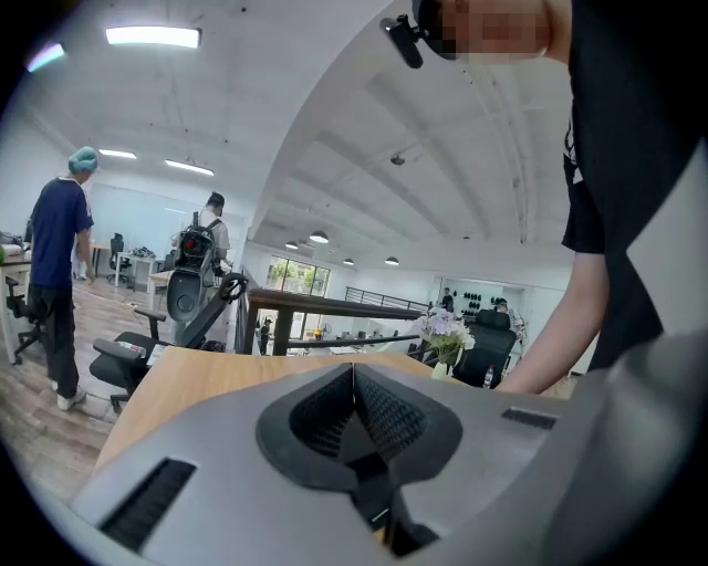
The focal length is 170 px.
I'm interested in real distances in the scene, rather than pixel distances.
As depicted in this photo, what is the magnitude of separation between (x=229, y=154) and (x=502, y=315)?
19.353 feet

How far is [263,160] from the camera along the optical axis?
3271 mm

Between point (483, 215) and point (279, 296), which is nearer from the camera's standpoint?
point (279, 296)

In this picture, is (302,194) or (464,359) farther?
(302,194)

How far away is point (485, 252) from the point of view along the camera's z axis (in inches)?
176.04

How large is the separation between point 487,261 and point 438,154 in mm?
3808

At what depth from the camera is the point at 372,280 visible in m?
7.159

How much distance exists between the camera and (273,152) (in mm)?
2996

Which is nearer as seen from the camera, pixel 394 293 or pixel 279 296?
pixel 279 296

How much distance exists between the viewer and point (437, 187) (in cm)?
318.3

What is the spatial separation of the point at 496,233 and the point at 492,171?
2.673 metres

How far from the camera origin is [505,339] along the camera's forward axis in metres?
1.195

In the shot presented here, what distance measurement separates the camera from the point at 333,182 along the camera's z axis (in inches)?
156.12

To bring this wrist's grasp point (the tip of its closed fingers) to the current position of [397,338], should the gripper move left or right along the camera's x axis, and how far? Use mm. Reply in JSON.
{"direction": "right", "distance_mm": 357}

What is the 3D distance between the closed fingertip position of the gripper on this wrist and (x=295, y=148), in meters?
1.743

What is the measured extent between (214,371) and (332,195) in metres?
4.758

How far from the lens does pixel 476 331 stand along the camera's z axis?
140.6 cm

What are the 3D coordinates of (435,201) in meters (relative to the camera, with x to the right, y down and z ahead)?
(2.081, -2.050, 3.739)

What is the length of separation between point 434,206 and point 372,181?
5.737 feet

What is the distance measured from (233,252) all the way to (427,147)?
549.3 centimetres

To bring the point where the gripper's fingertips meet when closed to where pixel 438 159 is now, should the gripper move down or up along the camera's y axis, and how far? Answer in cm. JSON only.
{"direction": "up", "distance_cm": 222.7}

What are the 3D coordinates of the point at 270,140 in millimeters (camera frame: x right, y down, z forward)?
(-1721, -2972, 2663)

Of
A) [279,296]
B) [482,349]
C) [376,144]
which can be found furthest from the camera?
[376,144]

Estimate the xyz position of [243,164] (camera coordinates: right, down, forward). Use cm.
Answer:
(-281.3, -307.1, 333.2)

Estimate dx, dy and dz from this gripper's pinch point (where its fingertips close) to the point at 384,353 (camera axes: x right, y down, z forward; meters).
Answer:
(0.186, 0.381, 0.863)

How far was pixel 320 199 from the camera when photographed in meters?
4.657

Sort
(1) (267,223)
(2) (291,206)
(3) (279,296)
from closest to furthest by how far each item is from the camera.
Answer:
(3) (279,296)
(2) (291,206)
(1) (267,223)
